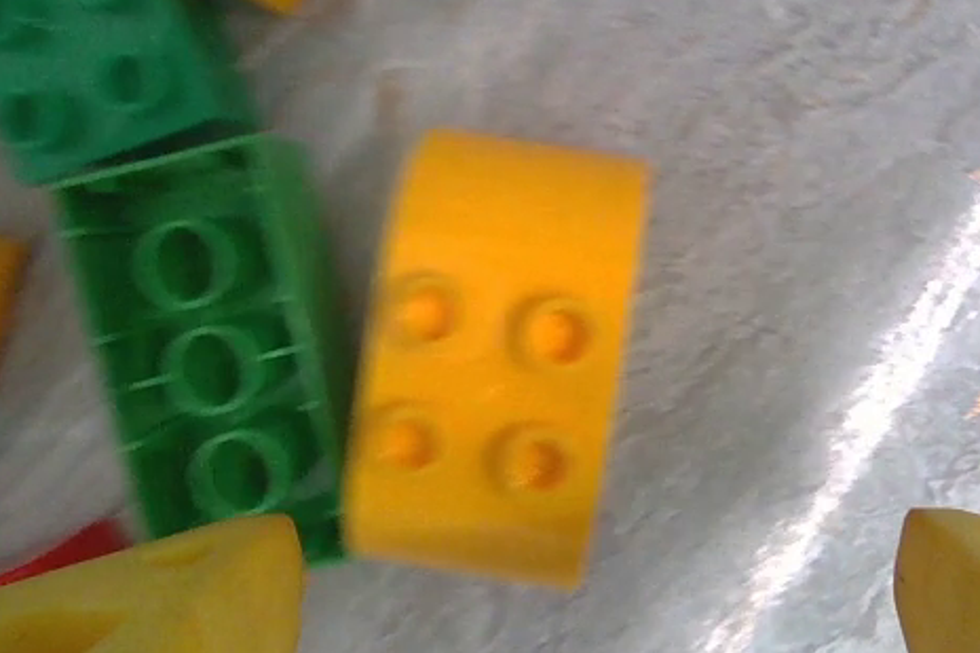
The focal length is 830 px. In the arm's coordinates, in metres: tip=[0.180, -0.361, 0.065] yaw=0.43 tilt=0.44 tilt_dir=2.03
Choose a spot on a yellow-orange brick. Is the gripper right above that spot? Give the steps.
Yellow-orange brick: at (495, 353)
Going straight down, the gripper lands at: (595, 523)
Gap right in the image: about -0.012 m
Gap up in the image: about 0.022 m
Image right, in the arm's axes = (cos(yaw), sin(yaw)) = (cos(0.43), sin(0.43)) = (0.909, 0.417)
Image up, in the arm's axes = (-sin(yaw), cos(yaw)) = (-0.417, 0.909)
Move = gap right * image right + gap up * image up = -0.012 * (0.909, 0.417) + 0.022 * (-0.417, 0.909) = (-0.020, 0.015) m
Goal = tip + move = (0.180, -0.361) + (-0.020, 0.015) = (0.160, -0.346) m
Length of the move = sqrt((-0.020)^2 + 0.015^2) = 0.025 m
Lined up (within 0.02 m)? 0.025 >= 0.02, so no
